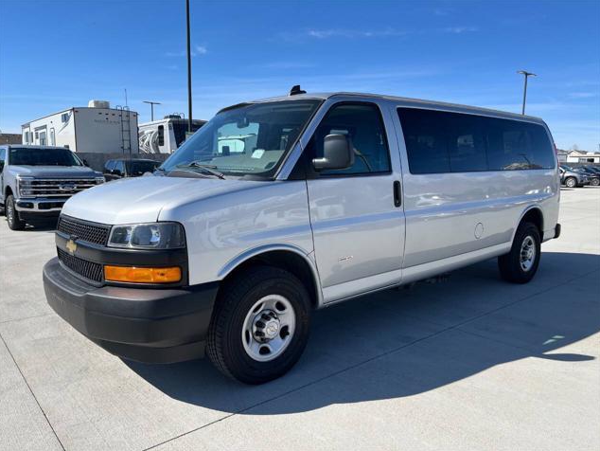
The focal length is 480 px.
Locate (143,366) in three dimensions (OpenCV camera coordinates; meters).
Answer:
(-1.23, 1.10, 3.75)

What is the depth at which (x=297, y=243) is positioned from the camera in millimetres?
3418

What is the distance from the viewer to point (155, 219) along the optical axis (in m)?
2.89

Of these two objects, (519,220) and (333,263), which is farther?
(519,220)

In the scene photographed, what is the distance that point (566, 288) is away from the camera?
5996 millimetres

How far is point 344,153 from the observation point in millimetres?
3404

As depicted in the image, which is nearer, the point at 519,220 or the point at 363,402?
the point at 363,402

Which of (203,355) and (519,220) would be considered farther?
(519,220)

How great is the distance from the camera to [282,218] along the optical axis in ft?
11.0

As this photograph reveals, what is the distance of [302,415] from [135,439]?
0.99 metres

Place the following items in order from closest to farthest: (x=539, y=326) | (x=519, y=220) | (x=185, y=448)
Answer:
1. (x=185, y=448)
2. (x=539, y=326)
3. (x=519, y=220)

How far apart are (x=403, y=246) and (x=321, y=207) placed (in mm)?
1043

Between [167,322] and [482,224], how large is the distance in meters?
3.65

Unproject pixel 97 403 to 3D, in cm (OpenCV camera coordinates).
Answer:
(-135, 118, 317)

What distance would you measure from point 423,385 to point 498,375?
619 millimetres

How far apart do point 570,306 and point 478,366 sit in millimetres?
2218

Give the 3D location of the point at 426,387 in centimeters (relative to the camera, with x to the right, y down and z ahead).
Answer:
(89, 114, 335)

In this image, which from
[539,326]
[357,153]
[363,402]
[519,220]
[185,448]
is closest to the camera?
[185,448]

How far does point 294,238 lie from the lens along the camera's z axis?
340cm

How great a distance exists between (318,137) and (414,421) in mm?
2062

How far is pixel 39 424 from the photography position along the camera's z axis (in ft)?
9.57

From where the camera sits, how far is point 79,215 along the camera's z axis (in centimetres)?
342

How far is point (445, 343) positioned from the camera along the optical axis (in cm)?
416
